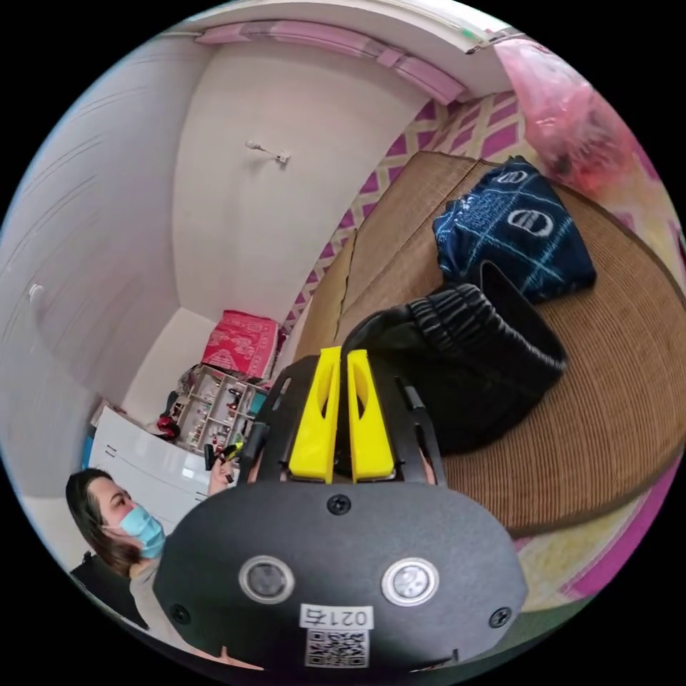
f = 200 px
**quick q: the spot at pixel (385, 211) under 2 m from the cam?
1) No
2) Yes**
2) Yes

**quick q: the spot at pixel (254, 192) under 0.8 m from the cam?
1) Yes
2) No**
2) No

**quick q: the spot at pixel (217, 267) under 5 m from the cam?
1) No
2) Yes**
2) Yes

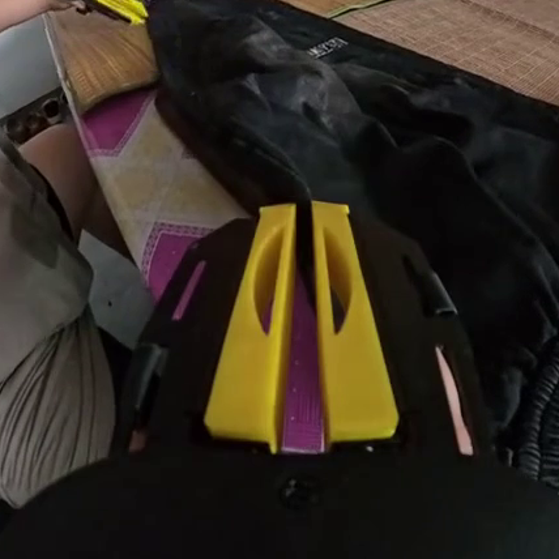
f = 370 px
**quick q: the spot at pixel (536, 72) under 1 m from the cam?
1) Yes
2) No**
1) Yes

**quick q: the spot at pixel (92, 353) under 0.3 m from the cam?
1) No
2) Yes**
1) No

**quick q: the spot at pixel (63, 396) under 1 m from the cam?
1) No
2) Yes**
2) Yes

